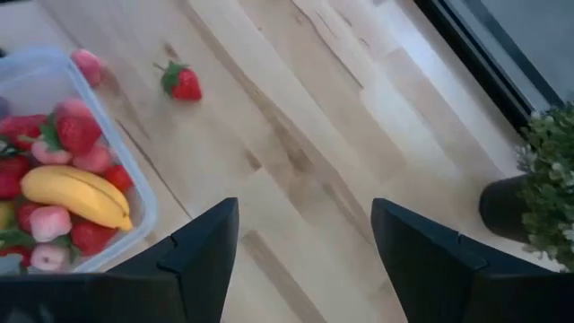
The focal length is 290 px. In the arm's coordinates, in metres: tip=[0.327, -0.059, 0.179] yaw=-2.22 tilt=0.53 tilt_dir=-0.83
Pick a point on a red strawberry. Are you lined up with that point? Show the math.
Red strawberry: at (91, 234)
Going straight down, the gripper lands at: (275, 208)
Error right in the picture ~ -0.155 m
Error up in the picture ~ -0.022 m
Picture right, in the arm's axes = (cos(yaw), sin(yaw)) = (cos(-2.22), sin(-2.22)) = (-0.605, -0.797)
Picture up, in the arm's axes = (-sin(yaw), cos(yaw)) = (0.797, -0.605)
Move = error right * picture right + error up * picture up = -0.155 * (-0.605, -0.797) + (-0.022) * (0.797, -0.605) = (0.076, 0.137) m
Target = tip + move = (0.327, -0.059) + (0.076, 0.137) = (0.403, 0.078) m
Length of the move = sqrt(0.076**2 + 0.137**2) = 0.157 m
Lined up (within 0.02 m)? 0.157 >= 0.02, so no
